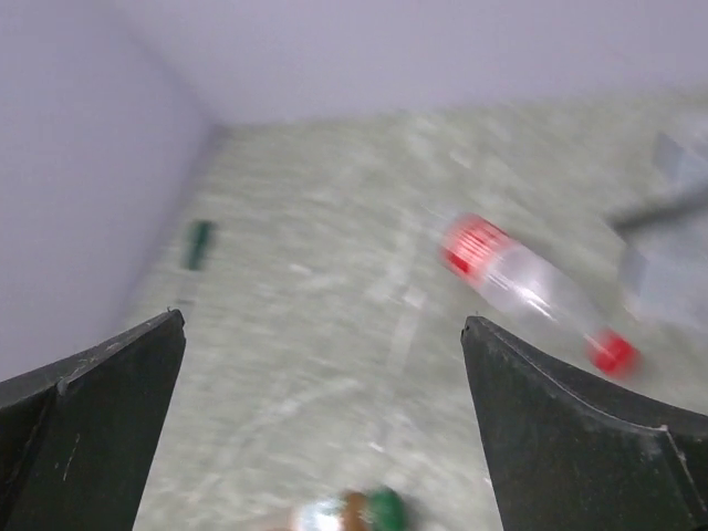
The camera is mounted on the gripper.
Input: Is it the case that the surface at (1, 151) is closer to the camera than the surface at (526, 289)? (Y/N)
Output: N
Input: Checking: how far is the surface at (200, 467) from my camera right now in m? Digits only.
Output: 0.574
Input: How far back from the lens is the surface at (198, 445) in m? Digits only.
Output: 0.592
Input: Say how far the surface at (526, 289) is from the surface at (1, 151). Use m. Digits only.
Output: 0.704
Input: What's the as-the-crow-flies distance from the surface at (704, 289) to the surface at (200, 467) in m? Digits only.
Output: 0.548
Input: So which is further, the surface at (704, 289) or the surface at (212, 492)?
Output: surface at (212, 492)
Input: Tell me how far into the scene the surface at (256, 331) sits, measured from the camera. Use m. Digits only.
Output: 0.634
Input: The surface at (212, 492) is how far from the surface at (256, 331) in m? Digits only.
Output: 0.198
